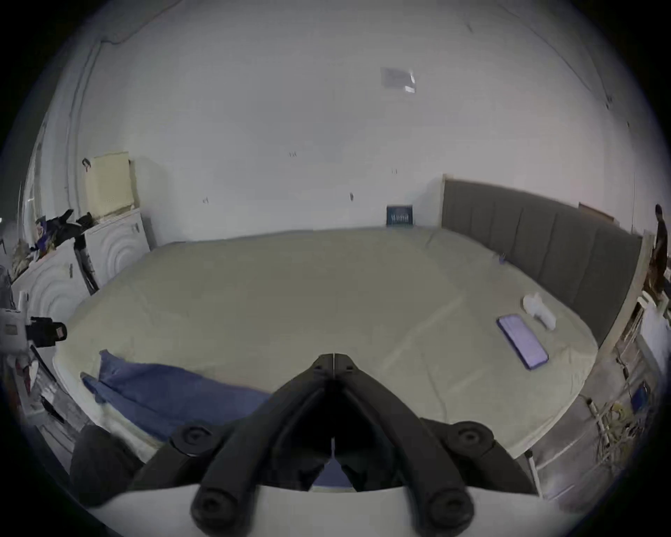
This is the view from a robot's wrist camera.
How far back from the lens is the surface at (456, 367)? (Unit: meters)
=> Relative to the camera, the surface at (456, 367) sits at a depth of 0.293 meters.
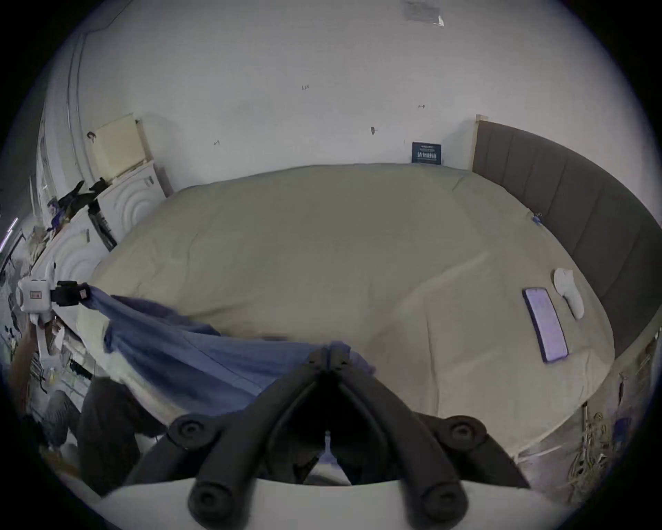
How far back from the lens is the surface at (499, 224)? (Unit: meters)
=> Relative to the camera, the surface at (499, 224) sits at a depth of 0.415 meters.
